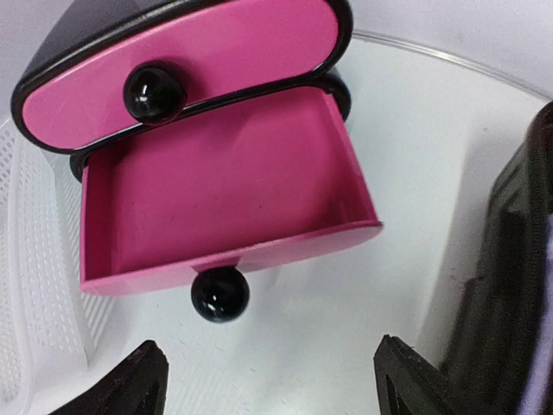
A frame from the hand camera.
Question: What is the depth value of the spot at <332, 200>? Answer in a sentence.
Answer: Its depth is about 16.9 centimetres.

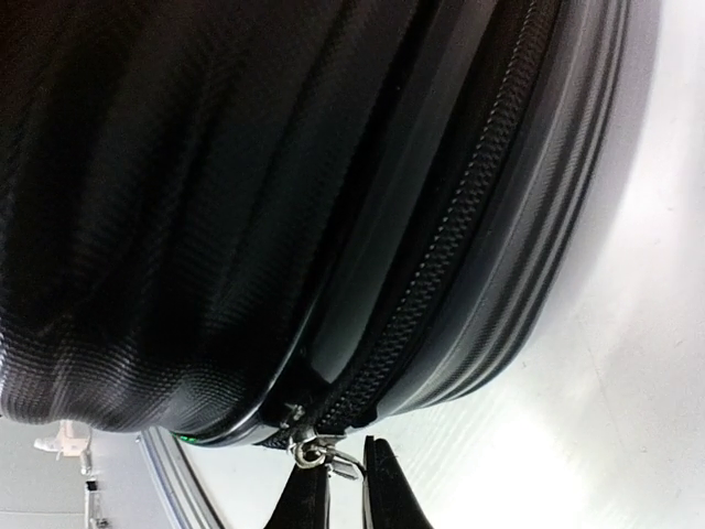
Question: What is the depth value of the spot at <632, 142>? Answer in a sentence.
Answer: Its depth is about 13.3 centimetres.

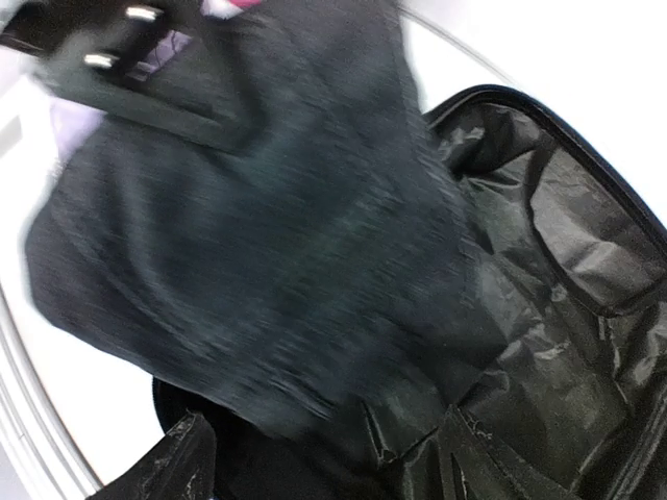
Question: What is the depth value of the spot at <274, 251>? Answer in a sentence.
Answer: Its depth is about 14.7 centimetres.

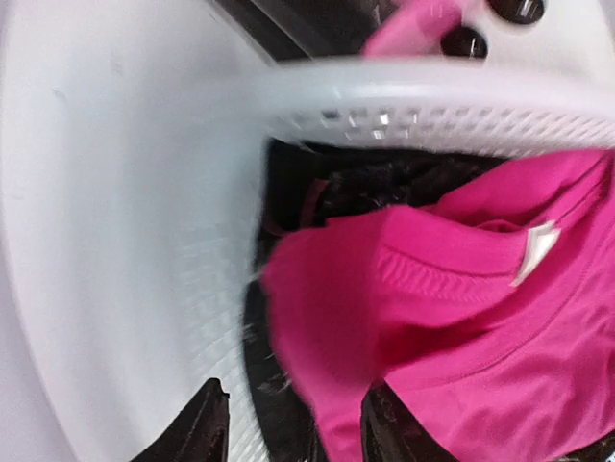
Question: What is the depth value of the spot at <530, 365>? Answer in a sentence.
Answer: Its depth is about 13.6 centimetres.

